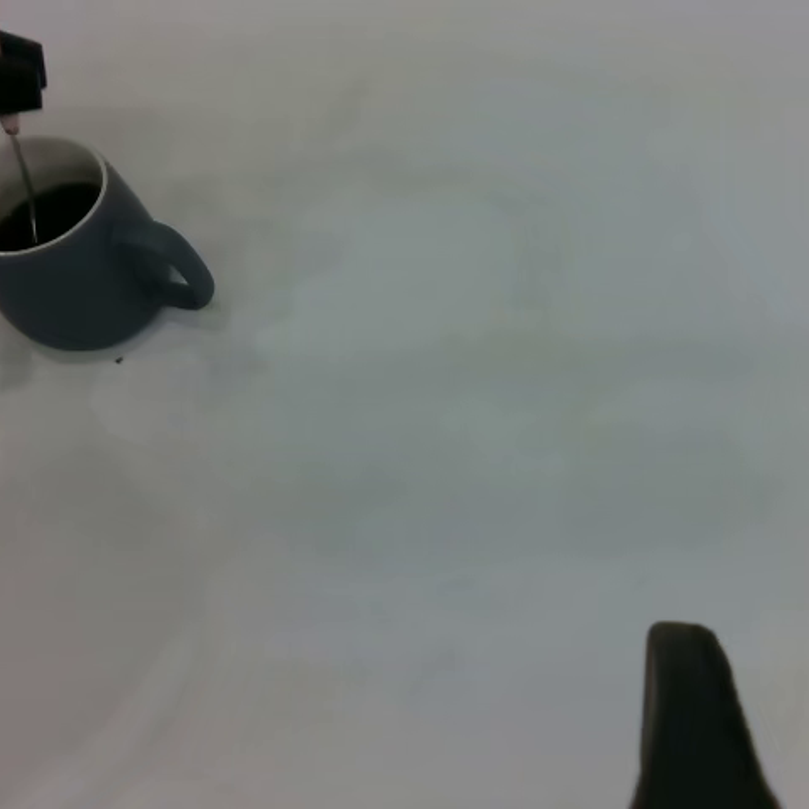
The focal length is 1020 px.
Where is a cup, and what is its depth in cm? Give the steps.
Position in the image: (61, 285)
Endpoints: (7, 318), (133, 192)
Span in the image = √((133 − 7)² + (318 − 192)²) = 178 px
Physical span ≈ 9.3 cm
Distance from the camera = focal length × physical span / span in the image = 1020 × 9.3 / 178 = 53.3 cm
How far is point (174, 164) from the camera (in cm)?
62.3
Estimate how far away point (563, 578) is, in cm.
48.8
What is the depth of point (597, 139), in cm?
62.0
